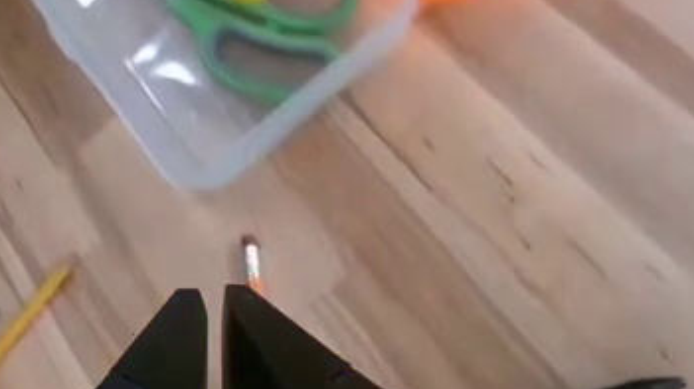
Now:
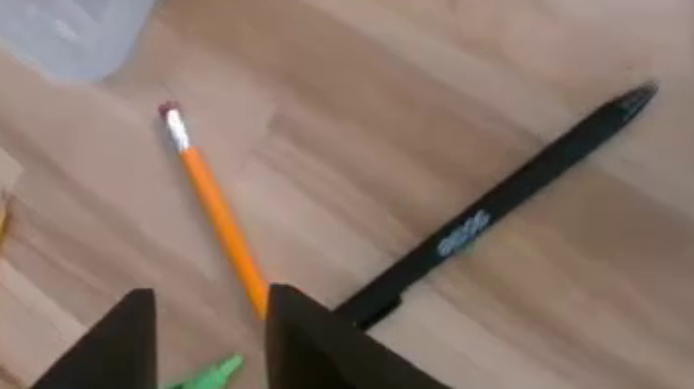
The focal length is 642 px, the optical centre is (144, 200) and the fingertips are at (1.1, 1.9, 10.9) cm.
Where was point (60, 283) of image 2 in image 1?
[90, 349]
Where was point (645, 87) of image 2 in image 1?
[674, 380]
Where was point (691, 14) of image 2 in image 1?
out of view
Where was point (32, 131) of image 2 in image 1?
[120, 210]
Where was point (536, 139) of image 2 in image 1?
[567, 387]
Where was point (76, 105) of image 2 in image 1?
[169, 204]
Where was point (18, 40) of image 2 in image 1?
[142, 131]
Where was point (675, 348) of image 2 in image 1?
out of view
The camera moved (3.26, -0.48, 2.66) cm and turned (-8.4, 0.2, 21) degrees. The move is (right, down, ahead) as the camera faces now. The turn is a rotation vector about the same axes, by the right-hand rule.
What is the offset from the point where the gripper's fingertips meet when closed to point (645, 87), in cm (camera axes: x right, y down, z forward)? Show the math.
Match in image 1: (674, 380)
Lens distortion: small
Corrected for the turn = (674, 380) rotated by (8.4, -0.2, -21) degrees = (678, 87)
Shift in x = 678 - 645 = 33 px
Pixels from centre = 678 - 144 = 534 px
Depth = (focal length × move right - pixels from centre × move ahead) / shift = (642 × 3.26 - 534 × 2.66) / 33 = (2092.92 - 1420.44) / 33 = 672.48 / 33 = 20.4 cm
Right of the camera ≈ 16.1 cm
Down from the camera ≈ -3.6 cm
Offset = (right, down, depth) - fingertips = (16.1, -3.6, 20.4) - (1.1, 1.9, 10.9) = (15.0, -5.5, 9.5) cm
Between the fingers? no
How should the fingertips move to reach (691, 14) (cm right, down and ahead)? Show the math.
Match in image 1: out of view, so can't triangulate
Estimated depth ≈ 19.4 cm
Right of the camera ≈ 16.7 cm
Down from the camera ≈ -5.7 cm
Offset = (right, down, depth) - fingertips = (16.7, -5.7, 19.4) - (1.1, 1.9, 10.9) = (15.6, -7.6, 8.5) cm
Between the fingers? no
